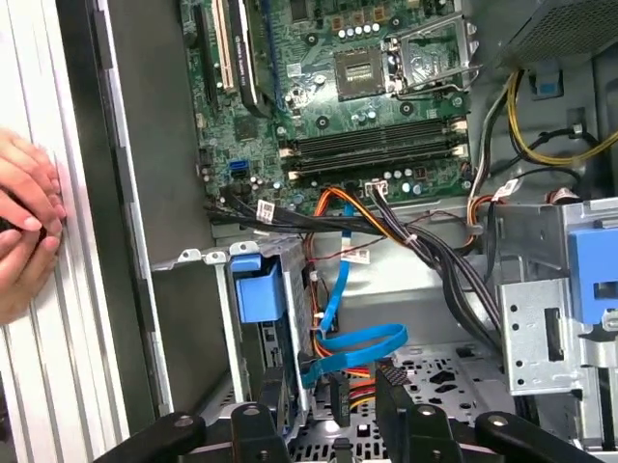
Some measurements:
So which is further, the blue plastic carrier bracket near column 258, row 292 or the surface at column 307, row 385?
The blue plastic carrier bracket near column 258, row 292.
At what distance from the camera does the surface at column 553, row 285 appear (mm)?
Approx. 196 millimeters.
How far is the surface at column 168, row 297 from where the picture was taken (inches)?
Approx. 11.1 inches.
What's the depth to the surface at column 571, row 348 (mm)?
Approx. 198 millimeters.
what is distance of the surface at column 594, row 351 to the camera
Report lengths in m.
Approx. 0.193 meters.
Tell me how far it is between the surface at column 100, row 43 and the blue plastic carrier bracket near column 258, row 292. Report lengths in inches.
Approx. 6.6 inches.
